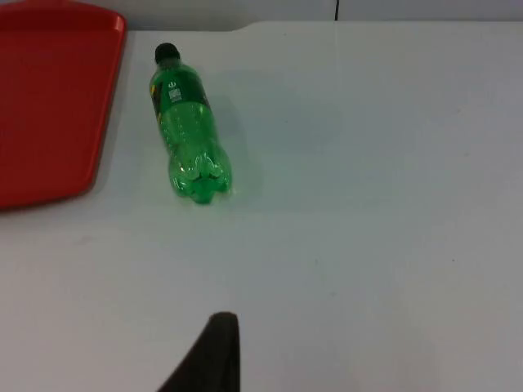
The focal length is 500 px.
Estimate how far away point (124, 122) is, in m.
0.586
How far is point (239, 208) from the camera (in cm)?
50.1
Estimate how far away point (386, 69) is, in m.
0.647
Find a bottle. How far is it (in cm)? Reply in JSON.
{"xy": [198, 163], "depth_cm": 47.6}
